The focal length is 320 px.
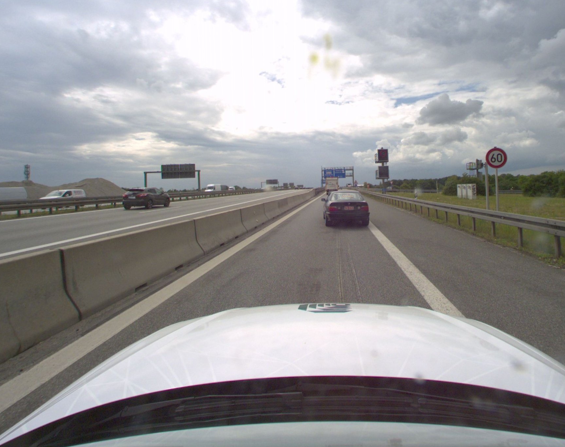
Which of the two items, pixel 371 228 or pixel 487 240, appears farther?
pixel 371 228

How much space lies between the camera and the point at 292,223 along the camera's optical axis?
537 inches

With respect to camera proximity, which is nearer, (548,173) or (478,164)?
(478,164)

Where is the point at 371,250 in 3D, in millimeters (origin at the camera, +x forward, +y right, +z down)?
(7396, 2120, 613)

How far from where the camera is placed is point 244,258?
7204mm

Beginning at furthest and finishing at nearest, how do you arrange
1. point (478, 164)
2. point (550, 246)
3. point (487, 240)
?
point (478, 164) > point (487, 240) > point (550, 246)

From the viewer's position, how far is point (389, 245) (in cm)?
788

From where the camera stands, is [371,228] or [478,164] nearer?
[371,228]

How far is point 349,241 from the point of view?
868cm

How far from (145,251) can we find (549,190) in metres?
45.7

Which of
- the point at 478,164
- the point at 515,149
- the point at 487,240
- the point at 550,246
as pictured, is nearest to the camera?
the point at 550,246

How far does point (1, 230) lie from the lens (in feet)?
44.6

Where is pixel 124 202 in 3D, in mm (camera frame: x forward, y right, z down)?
(21439, -9769, -1425)

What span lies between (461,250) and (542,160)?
6.22 metres

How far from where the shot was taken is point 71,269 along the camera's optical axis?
4268mm

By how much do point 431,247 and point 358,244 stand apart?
1807 mm

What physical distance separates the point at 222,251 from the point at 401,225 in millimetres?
6948

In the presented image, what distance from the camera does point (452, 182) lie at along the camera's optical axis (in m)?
49.4

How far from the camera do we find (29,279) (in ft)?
12.1

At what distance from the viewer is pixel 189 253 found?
23.0 ft

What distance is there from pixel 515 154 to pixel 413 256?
280 inches

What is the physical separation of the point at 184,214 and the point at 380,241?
13875mm

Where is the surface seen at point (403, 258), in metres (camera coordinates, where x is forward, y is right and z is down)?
(6.41, 2.51, 0.71)
